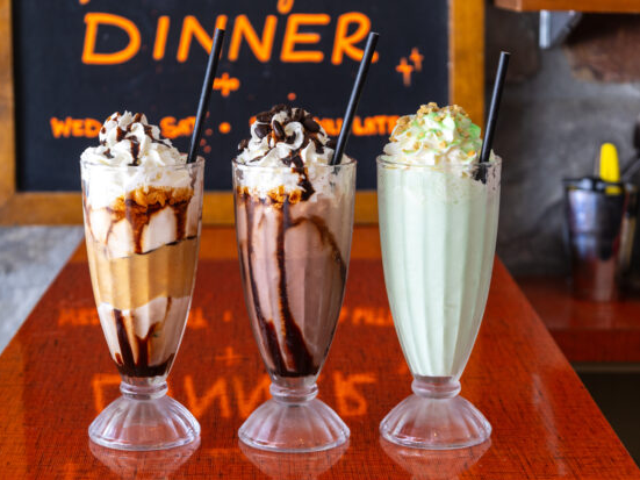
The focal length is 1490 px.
| the tall footed glass near column 142, row 293 width across | 7 cm |
| the milkshake glass near column 293, row 272 width across | 7 cm |
| length of the tall footed glass near column 142, row 293 | 20 cm |
| the milkshake glass near column 293, row 272 max extent | 24 cm |
| lens-to-tall footed glass near column 142, row 293 distance | 106 cm |
